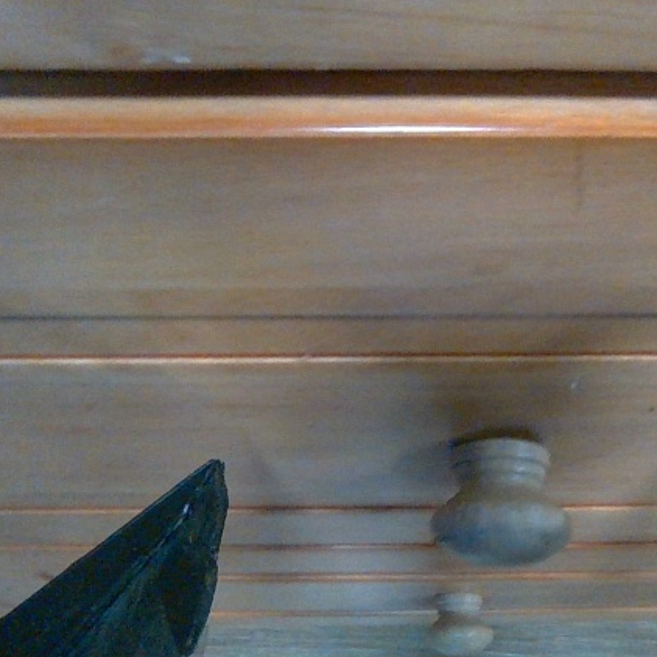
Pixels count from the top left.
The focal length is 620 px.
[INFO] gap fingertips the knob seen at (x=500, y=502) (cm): 0.7
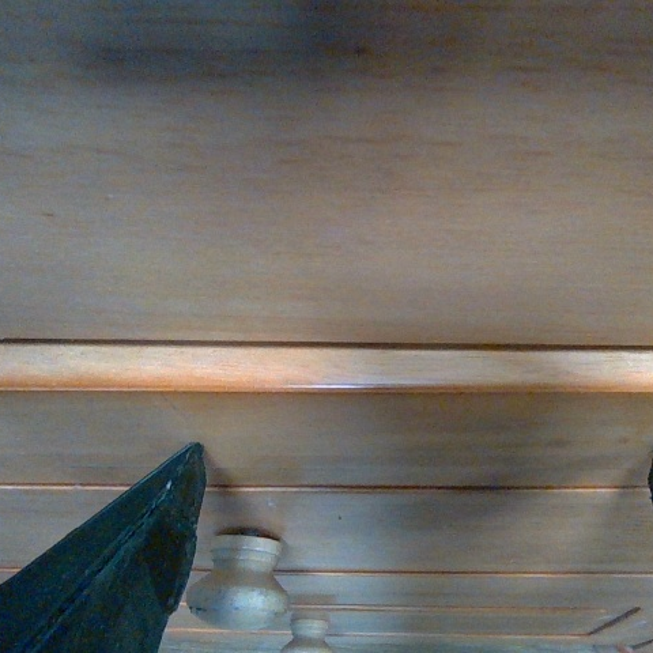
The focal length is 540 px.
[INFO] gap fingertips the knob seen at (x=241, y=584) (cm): 5.5
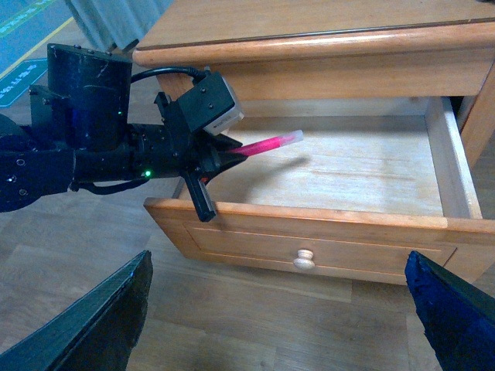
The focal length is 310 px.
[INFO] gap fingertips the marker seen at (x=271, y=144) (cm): 32.8
